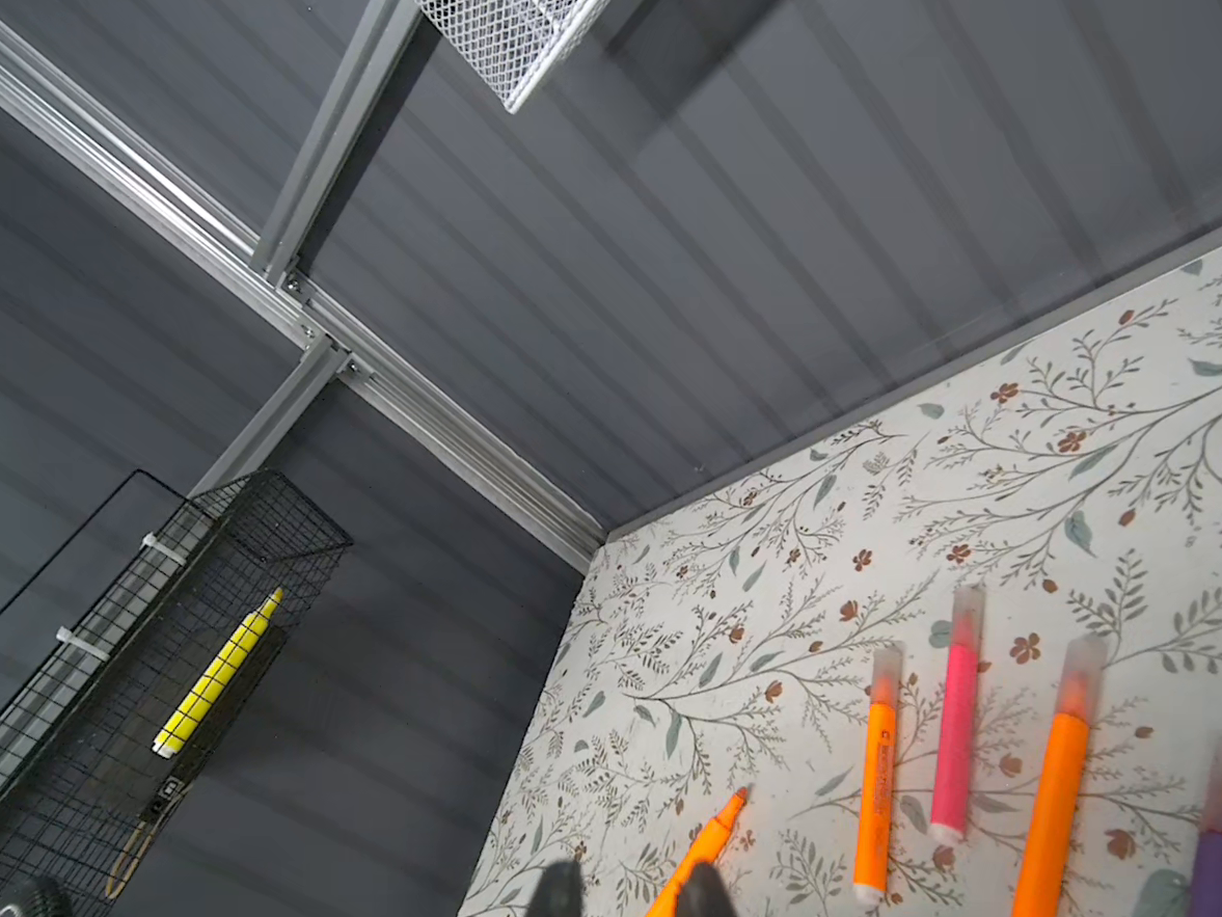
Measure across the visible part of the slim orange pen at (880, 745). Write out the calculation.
Real size ≈ 13.3 cm
Opposite edges: (867, 905), (888, 648)
Size in pixels = sqrt((888 - 867)^2 + (905 - 648)^2) = 258 px
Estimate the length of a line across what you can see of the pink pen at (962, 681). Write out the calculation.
Real size ≈ 13.4 cm
Opposite edges: (946, 843), (972, 586)
Size in pixels = sqrt((972 - 946)^2 + (843 - 586)^2) = 258 px
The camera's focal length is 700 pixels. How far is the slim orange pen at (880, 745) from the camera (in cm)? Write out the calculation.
Distance from the camera = focal length * real size / size in pixels = 700 * 13.3 / 258 = 36.1 cm
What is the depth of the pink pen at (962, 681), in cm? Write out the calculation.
Distance from the camera = focal length * real size / size in pixels = 700 * 13.4 / 258 = 36.4 cm
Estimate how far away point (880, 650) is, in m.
0.424
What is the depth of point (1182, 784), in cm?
28.5
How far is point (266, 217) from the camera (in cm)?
70.0
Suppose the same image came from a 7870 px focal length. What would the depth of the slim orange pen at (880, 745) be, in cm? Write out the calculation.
Distance from the camera = focal length * real size / size in pixels = 7870 * 13.3 / 258 = 405.7 cm
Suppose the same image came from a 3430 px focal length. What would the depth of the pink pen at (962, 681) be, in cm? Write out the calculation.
Distance from the camera = focal length * real size / size in pixels = 3430 * 13.4 / 258 = 178.1 cm
